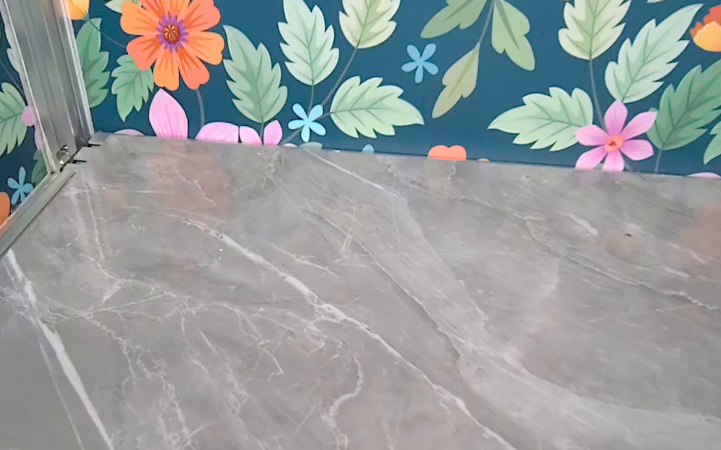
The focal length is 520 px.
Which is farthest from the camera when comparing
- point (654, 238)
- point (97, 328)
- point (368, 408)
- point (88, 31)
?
point (88, 31)

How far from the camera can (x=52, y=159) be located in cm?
41.3

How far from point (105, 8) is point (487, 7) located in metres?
0.304

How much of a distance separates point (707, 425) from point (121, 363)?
277mm

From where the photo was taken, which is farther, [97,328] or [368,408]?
[97,328]

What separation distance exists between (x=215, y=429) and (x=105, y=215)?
19.9 centimetres

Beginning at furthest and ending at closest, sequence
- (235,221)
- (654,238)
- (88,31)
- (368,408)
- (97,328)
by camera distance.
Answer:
(88,31)
(654,238)
(235,221)
(97,328)
(368,408)

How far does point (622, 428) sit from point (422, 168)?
9.12 inches

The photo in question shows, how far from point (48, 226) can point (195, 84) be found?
0.576 feet

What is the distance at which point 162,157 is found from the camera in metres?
0.416

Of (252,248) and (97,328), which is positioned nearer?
(97,328)

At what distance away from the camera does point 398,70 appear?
1.456 feet

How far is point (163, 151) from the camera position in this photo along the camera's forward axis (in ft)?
1.398

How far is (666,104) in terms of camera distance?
45.9cm

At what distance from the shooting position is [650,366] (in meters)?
0.279

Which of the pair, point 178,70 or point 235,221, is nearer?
point 235,221

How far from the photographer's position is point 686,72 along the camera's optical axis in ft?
1.467

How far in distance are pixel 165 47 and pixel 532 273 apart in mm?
331

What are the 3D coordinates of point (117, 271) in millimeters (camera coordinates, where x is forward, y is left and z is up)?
(298, 151, -27)

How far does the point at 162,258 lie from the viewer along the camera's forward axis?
12.24 inches

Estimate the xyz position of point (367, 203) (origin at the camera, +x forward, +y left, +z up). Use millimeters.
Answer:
(384, -1, 13)

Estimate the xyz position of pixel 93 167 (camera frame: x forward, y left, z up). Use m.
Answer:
(0.398, 0.219, 0.044)

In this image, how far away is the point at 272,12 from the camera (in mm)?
418
